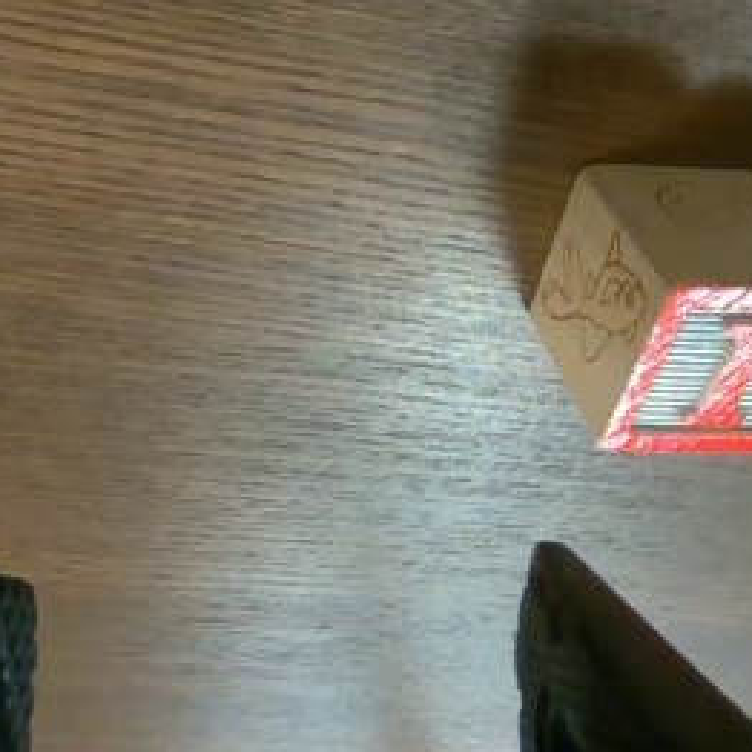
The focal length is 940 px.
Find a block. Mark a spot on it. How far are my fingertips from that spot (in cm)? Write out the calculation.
Where the fingertips would meet: pixel (232, 615), depth ≈ 9.5 cm
Block: pixel (704, 311), depth ≈ 11.6 cm
Ahead = object depth - fingertip depth = 11.6 - 9.5 = 2.1 cm
Right of the fingertips ≈ 5.9 cm
Down from the fingertips ≈ -3.1 cm
Distance = √(ahead² + right² + down²) = √(2.1² + 5.9² + (-3.1)²) = 7.0 cm
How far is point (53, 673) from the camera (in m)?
0.20
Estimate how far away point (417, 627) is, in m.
0.21
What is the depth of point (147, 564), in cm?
18.5
